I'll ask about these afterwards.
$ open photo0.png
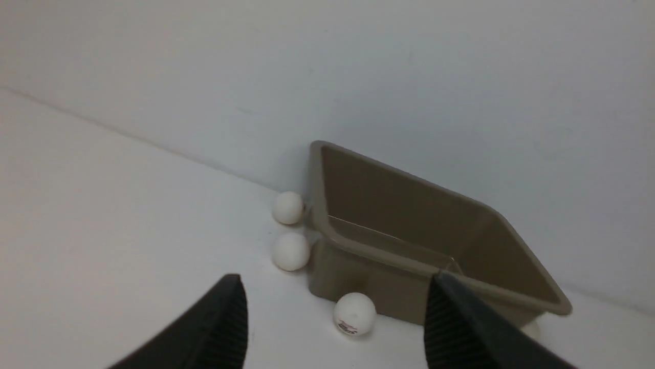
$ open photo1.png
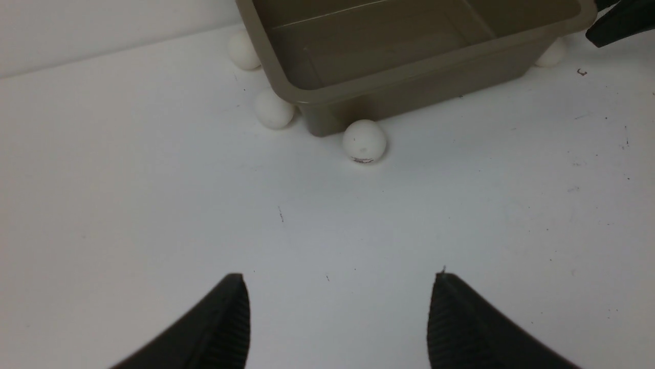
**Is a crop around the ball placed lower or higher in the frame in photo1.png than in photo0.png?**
higher

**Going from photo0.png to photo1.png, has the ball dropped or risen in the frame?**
risen

